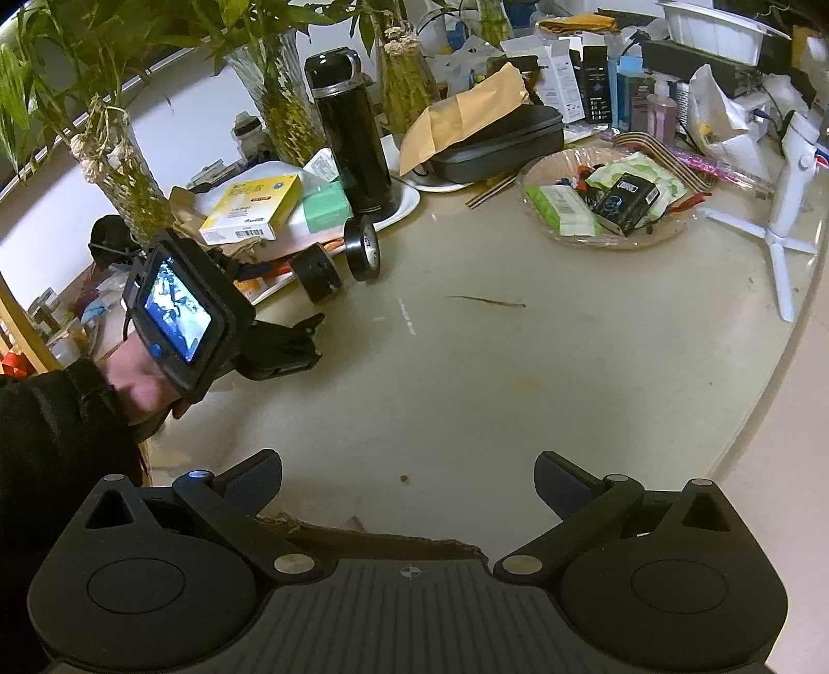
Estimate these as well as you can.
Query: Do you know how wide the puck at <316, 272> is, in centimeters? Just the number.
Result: 4.0
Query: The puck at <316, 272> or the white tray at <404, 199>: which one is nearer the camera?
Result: puck
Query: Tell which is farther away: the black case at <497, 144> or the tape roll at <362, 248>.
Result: black case
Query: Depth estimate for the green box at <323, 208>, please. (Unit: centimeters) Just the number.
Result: 44.8
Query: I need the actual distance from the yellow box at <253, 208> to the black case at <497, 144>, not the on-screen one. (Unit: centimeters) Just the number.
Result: 31.8
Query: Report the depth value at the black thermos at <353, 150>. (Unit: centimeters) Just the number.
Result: 42.3
